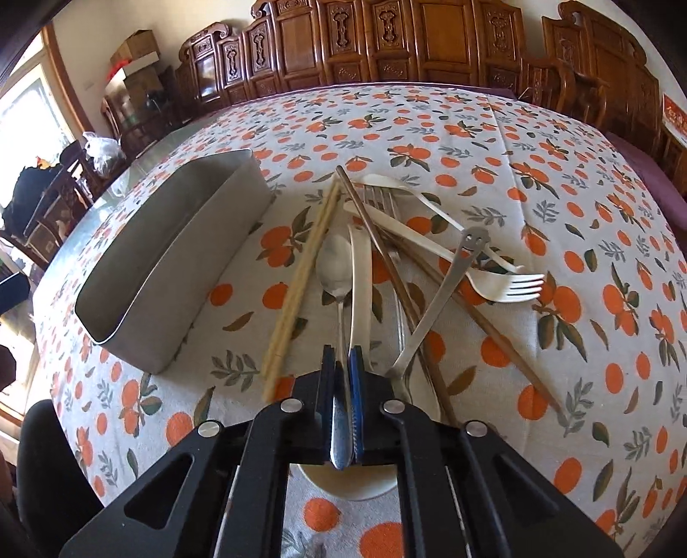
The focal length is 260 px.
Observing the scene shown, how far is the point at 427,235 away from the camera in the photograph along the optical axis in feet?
0.592

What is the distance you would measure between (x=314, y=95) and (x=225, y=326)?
22.61 inches

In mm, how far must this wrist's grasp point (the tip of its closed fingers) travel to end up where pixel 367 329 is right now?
24

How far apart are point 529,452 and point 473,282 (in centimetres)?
10.8

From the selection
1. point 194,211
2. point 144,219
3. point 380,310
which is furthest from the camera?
point 194,211

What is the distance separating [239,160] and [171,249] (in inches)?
5.07

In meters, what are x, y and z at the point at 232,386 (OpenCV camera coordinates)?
(-0.067, 0.059, 0.143)

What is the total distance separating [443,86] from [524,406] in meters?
1.112

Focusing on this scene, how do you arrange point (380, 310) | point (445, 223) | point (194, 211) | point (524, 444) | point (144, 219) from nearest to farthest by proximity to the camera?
point (524, 444)
point (380, 310)
point (445, 223)
point (144, 219)
point (194, 211)

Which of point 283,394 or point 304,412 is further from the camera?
point 283,394

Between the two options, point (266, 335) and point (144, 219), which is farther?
point (144, 219)

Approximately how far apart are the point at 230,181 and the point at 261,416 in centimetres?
17.7

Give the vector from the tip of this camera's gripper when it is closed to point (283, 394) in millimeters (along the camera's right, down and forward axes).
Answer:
(-34, 22, 8)

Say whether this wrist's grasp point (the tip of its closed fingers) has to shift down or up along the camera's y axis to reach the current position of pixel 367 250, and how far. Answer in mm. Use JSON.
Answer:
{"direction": "up", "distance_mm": 62}

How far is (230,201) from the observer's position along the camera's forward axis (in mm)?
189

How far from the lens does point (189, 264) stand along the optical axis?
0.539ft

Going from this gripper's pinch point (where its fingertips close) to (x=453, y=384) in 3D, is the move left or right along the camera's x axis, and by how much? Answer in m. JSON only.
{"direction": "right", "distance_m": 0.057}

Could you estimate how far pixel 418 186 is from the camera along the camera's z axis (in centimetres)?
21.6

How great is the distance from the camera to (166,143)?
628mm

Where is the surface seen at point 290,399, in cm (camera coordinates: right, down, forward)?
(-1.7, 3.6, 8.0)

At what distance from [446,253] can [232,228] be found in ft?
0.535

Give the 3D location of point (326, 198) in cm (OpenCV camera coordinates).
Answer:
(-1.4, -8.0, 22.4)

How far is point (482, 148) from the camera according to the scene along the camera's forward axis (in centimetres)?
24.5

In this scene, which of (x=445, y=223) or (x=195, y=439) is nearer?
(x=195, y=439)

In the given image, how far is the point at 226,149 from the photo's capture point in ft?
1.243

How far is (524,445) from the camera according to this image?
0.094 metres

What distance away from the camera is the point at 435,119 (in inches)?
12.10
